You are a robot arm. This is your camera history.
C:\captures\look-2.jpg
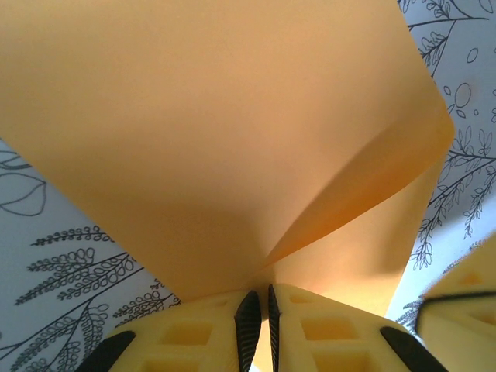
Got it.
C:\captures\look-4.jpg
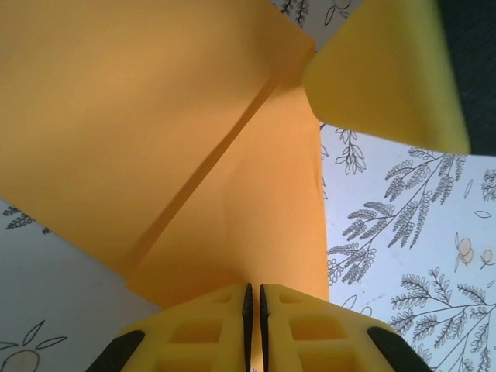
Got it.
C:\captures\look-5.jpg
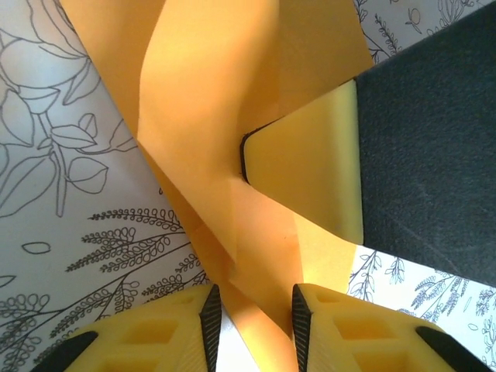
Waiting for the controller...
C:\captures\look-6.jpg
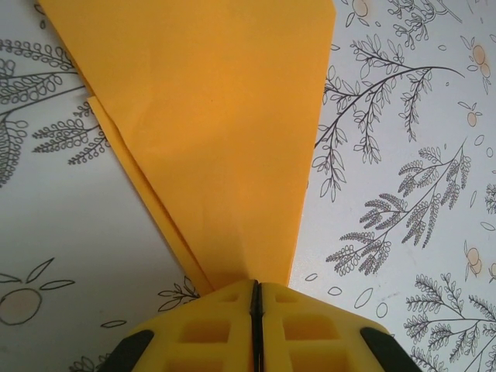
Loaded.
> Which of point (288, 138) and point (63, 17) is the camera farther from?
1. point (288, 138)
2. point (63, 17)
1
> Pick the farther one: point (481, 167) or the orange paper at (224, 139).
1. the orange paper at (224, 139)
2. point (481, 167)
2
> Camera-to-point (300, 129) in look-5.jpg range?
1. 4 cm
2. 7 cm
2
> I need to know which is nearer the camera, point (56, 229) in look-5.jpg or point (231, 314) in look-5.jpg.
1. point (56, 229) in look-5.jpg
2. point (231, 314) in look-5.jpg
1
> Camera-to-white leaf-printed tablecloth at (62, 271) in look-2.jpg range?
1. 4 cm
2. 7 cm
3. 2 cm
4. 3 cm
2
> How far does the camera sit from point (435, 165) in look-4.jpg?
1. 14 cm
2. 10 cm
1
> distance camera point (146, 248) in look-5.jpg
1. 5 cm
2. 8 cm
2
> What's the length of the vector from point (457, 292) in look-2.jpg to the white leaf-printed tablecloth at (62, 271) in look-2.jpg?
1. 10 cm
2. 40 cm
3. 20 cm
1
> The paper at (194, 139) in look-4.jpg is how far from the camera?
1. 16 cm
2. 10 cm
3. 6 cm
2
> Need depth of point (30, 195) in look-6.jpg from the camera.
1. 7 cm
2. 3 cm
1
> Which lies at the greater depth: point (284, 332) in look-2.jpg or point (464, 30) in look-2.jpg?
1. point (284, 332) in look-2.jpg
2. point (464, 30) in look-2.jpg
2
